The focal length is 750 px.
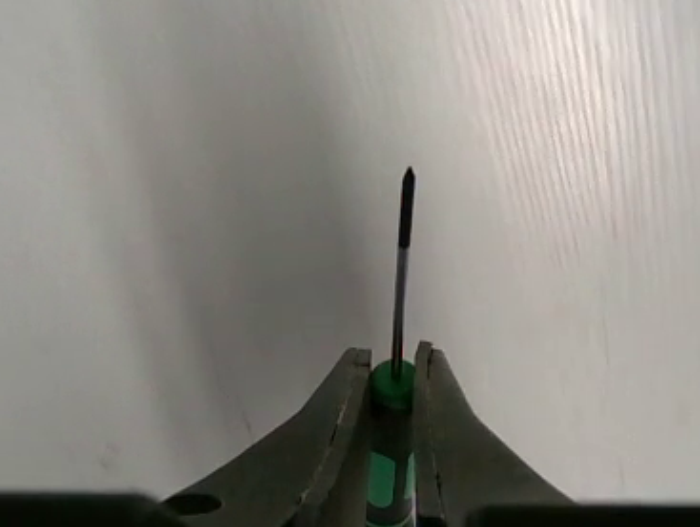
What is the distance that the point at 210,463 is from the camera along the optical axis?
28.7 centimetres

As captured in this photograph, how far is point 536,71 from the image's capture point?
9.41 inches

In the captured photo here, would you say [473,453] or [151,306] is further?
[151,306]

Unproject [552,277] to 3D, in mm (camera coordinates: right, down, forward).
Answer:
(71, 5, 256)

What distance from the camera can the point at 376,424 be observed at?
4.98 inches

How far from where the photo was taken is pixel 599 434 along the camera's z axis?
10.57 inches

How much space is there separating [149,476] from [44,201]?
10.8 centimetres

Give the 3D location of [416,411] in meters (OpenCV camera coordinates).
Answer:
(0.010, 0.023, 0.114)

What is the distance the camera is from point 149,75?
0.252m

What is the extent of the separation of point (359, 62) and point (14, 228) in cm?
13.3

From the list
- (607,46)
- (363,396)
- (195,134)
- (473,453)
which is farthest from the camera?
(195,134)

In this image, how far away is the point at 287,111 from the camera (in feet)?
0.822

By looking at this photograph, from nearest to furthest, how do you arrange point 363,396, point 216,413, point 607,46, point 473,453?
1. point 473,453
2. point 363,396
3. point 607,46
4. point 216,413

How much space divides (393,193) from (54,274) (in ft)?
0.403

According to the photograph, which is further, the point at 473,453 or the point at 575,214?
the point at 575,214

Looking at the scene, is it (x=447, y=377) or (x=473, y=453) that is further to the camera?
(x=447, y=377)

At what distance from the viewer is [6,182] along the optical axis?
0.874ft

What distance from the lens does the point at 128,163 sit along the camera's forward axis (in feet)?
0.854

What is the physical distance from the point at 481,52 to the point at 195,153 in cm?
10.0

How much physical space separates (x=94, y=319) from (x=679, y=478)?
22.4 cm

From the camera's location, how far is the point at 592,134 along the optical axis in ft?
0.795

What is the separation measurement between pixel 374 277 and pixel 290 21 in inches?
3.48

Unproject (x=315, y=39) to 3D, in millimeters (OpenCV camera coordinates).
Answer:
(-11, -72, 244)
